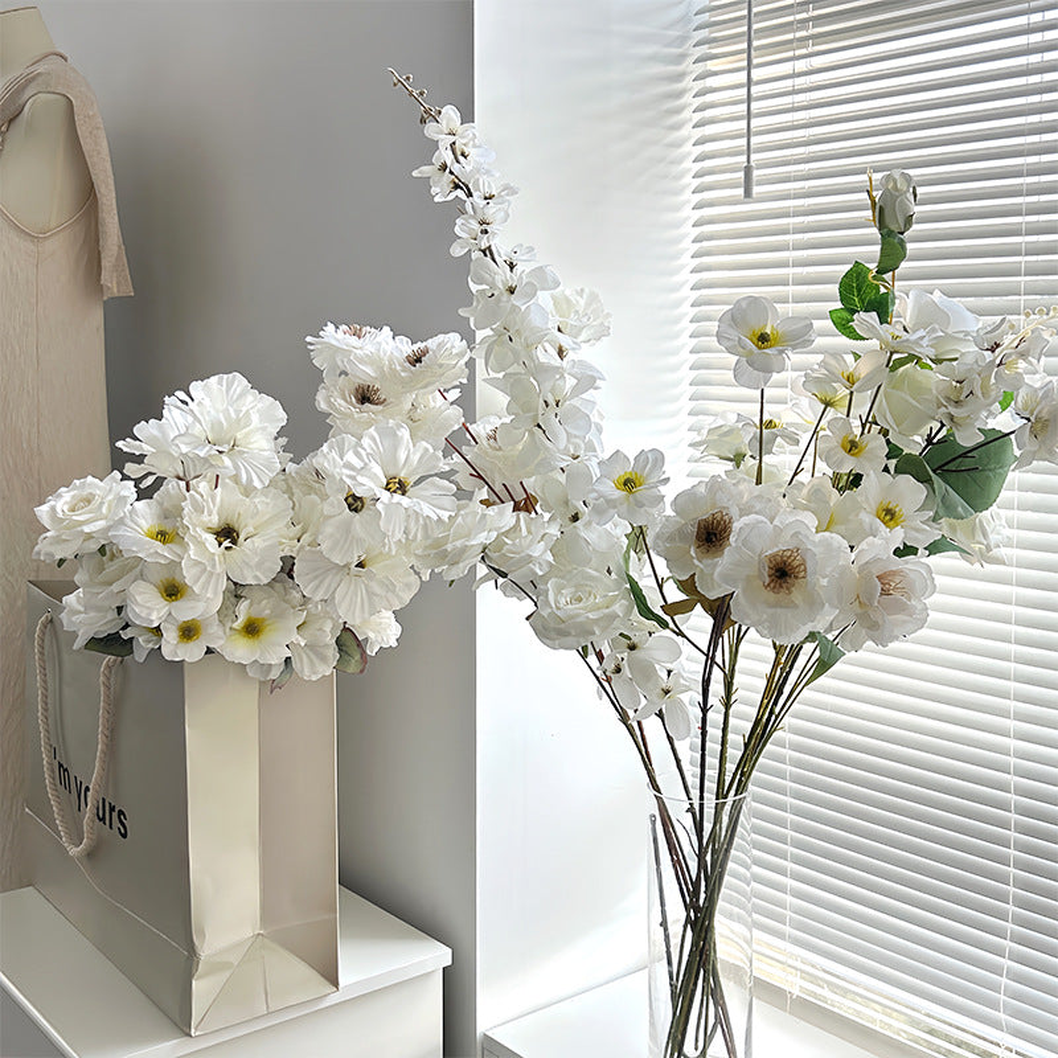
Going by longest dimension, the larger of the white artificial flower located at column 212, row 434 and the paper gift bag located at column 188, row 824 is the paper gift bag.
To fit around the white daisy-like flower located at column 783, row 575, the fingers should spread 0.08 meters.
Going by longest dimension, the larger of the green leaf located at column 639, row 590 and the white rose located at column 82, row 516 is the white rose.
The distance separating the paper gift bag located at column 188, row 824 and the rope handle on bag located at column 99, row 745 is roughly 0.12 meters.
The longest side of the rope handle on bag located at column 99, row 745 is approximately 0.20 meters.
